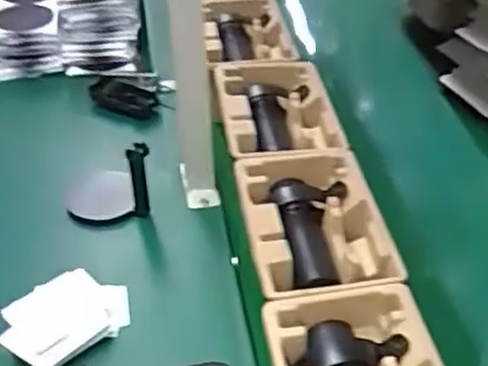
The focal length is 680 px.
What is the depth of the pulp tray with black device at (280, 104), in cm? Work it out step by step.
Endpoints: (219, 121), (340, 122)
Actual size: about 16.6 cm
Size in the image = sqrt((340 - 219)^2 + (122 - 121)^2) = 121 px
Depth = focal length * actual size / size in the image = 680 * 16.6 / 121 = 93.3 cm
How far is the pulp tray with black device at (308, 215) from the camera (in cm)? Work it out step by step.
Endpoints: (245, 234), (382, 214)
Actual size: about 15.7 cm
Size in the image = sqrt((382 - 245)^2 + (234 - 214)^2) = 138 px
Depth = focal length * actual size / size in the image = 680 * 15.7 / 138 = 77.4 cm
